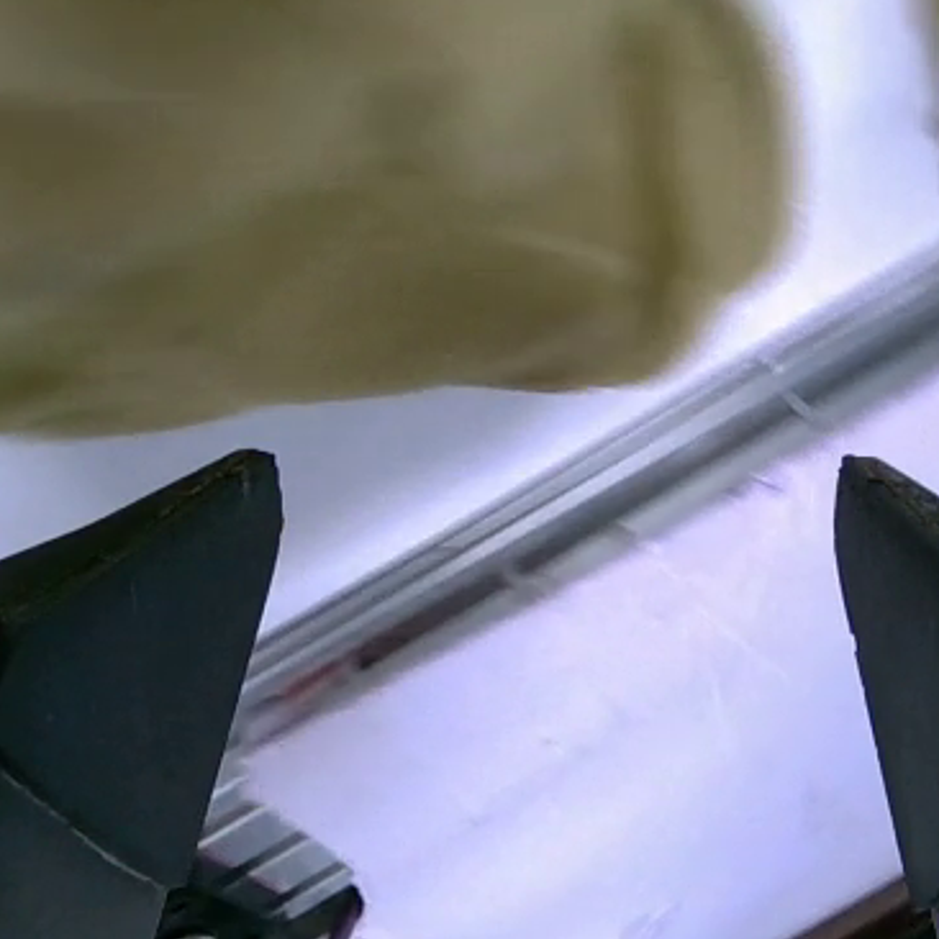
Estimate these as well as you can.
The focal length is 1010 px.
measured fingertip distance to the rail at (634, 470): 11.2 centimeters
